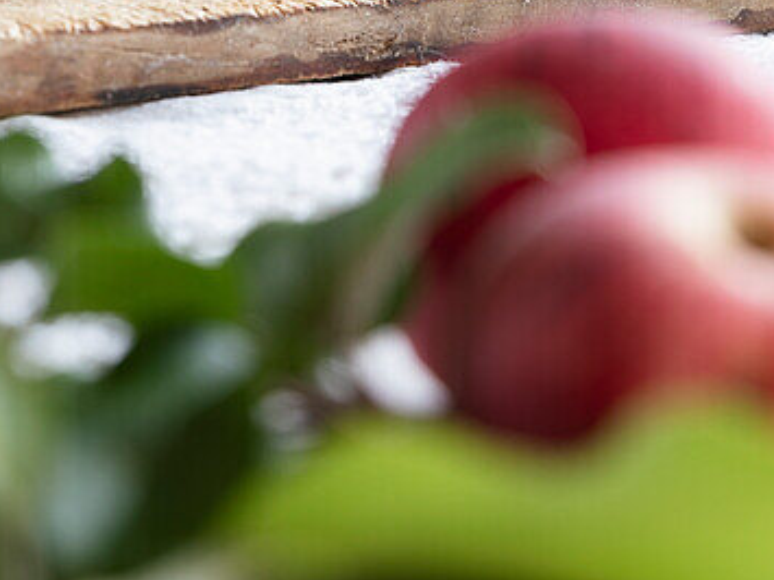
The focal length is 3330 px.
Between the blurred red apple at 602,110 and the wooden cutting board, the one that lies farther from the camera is the wooden cutting board.
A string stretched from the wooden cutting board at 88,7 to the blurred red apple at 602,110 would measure 24 cm.
